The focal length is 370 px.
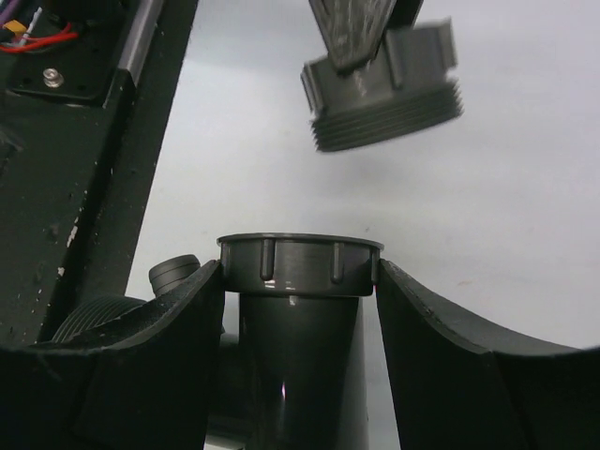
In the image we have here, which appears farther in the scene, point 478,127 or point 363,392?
point 478,127

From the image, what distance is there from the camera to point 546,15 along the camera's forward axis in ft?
1.378

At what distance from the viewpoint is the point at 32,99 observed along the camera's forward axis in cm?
28.2

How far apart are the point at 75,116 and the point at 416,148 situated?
10.97 inches

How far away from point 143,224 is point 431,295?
21.6cm

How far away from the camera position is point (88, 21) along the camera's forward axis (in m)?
0.304

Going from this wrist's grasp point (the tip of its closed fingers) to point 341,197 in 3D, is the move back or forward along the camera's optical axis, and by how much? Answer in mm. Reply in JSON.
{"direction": "forward", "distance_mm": 139}

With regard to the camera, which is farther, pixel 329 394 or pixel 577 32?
pixel 577 32

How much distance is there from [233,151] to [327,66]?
0.589 ft

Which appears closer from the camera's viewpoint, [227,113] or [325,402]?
[325,402]

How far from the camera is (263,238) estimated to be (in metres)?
0.125

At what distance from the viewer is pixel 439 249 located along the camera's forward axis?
28.2 cm

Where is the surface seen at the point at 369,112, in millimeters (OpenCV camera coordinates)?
(22, -38, 122)

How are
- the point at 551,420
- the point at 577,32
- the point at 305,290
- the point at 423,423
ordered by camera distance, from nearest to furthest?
the point at 551,420, the point at 423,423, the point at 305,290, the point at 577,32

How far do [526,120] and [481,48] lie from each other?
9.6 centimetres

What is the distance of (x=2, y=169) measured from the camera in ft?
0.837

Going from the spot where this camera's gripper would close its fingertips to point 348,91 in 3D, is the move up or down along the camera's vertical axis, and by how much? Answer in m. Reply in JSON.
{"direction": "up", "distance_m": 0.062}

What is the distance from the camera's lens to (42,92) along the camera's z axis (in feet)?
0.924

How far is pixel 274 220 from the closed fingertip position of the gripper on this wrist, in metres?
0.127

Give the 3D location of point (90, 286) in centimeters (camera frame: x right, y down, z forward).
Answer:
(-14.4, 4.0, 24.4)

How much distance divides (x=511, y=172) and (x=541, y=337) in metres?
0.141

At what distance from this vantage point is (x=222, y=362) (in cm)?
13.4

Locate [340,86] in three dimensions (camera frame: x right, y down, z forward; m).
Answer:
(0.012, -0.047, 0.124)

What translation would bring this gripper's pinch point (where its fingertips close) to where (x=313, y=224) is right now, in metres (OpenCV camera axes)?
(0.008, -0.019, 0.127)

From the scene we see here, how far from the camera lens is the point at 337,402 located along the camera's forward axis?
12.6cm

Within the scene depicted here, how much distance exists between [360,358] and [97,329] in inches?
3.61

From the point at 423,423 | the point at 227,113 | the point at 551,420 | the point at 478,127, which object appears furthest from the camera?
the point at 478,127
